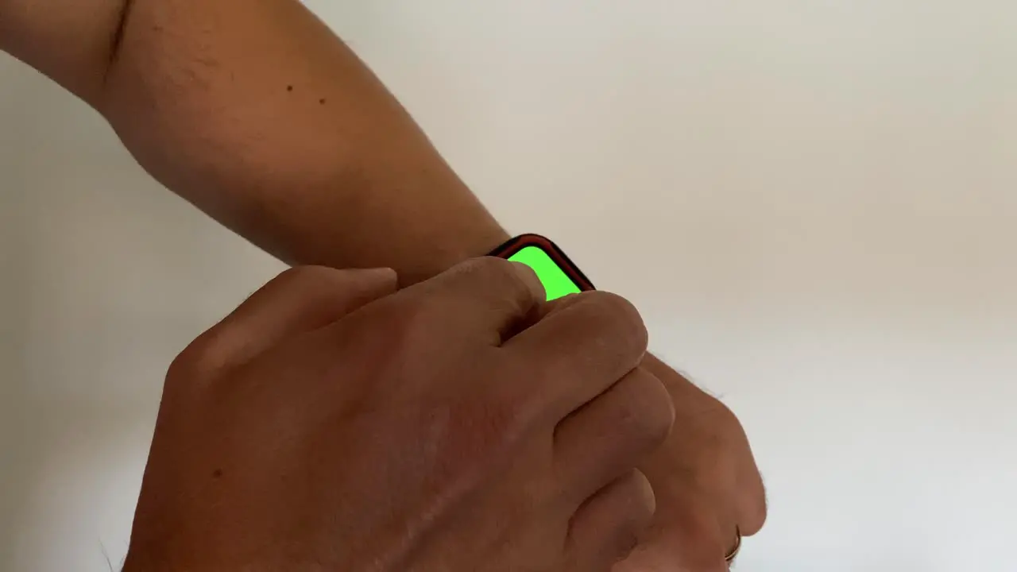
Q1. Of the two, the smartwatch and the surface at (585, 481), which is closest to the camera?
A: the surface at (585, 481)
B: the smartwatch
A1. A

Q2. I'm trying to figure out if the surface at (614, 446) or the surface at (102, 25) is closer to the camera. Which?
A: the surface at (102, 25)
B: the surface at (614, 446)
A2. B

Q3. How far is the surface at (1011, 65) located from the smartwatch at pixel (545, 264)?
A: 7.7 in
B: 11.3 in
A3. B

